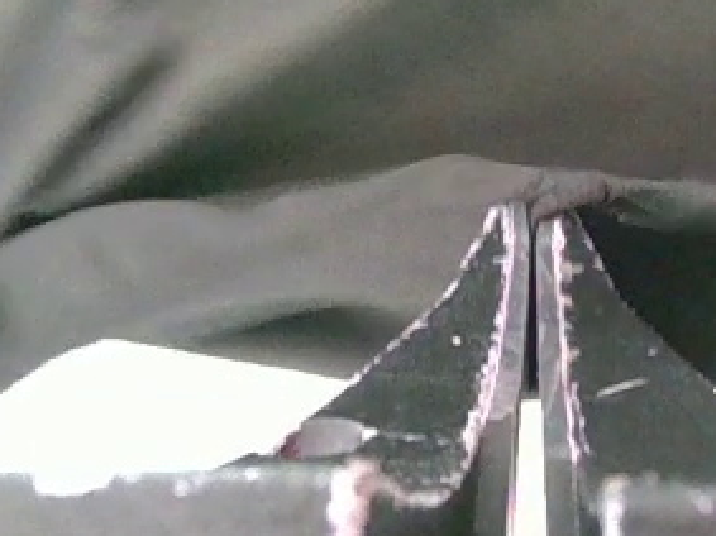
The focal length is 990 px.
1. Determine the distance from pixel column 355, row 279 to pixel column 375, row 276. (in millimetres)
6
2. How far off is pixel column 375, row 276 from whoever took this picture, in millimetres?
237
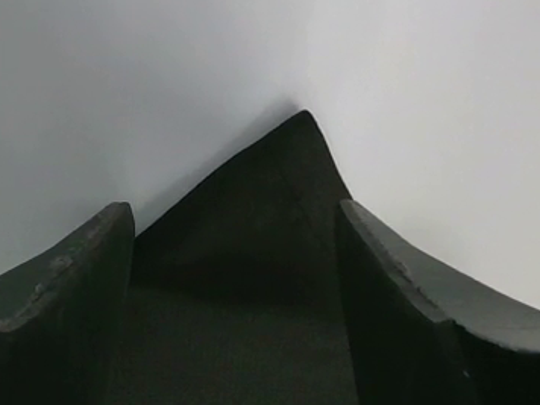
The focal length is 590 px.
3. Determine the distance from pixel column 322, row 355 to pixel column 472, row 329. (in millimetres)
121
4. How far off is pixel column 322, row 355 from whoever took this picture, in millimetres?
190
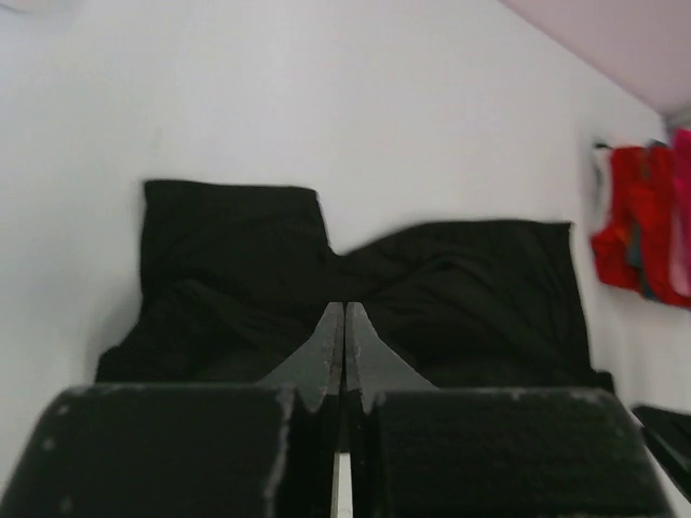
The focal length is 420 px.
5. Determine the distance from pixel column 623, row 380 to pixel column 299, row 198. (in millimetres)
515
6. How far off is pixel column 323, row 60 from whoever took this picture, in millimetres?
422
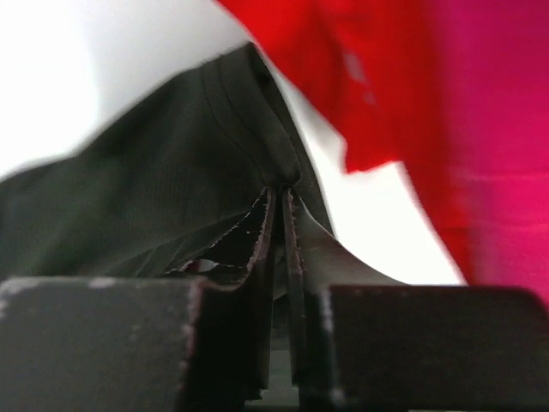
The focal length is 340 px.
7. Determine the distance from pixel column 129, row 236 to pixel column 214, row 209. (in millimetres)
49
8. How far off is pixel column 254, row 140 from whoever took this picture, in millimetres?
154
